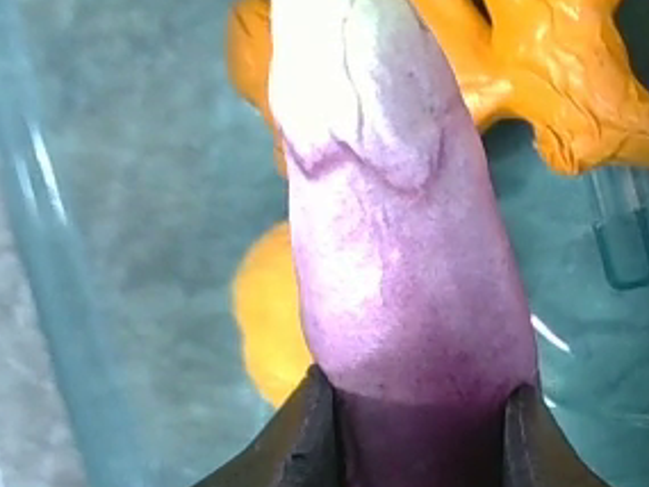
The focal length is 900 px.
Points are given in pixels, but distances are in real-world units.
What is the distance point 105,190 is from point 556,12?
0.580ft

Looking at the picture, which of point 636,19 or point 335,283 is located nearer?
point 335,283

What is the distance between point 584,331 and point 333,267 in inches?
5.11

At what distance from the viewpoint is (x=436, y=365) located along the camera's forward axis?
0.422 feet

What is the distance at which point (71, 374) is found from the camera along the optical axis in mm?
336

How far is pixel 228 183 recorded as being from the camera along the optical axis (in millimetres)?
292

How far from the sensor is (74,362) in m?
0.34

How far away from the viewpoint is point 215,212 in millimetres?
296

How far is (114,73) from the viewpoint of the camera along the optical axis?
0.31 meters

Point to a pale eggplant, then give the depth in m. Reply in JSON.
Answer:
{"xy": [395, 208], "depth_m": 0.124}

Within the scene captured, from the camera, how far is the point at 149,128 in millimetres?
305

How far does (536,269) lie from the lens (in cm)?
24.2

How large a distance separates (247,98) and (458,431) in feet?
0.50

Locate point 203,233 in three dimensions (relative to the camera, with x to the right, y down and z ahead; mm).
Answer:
(-38, -3, 299)

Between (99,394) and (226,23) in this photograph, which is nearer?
(226,23)

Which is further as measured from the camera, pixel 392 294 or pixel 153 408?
pixel 153 408

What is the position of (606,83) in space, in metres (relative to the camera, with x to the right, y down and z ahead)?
(0.061, -0.035, 0.190)

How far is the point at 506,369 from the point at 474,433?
0.035ft
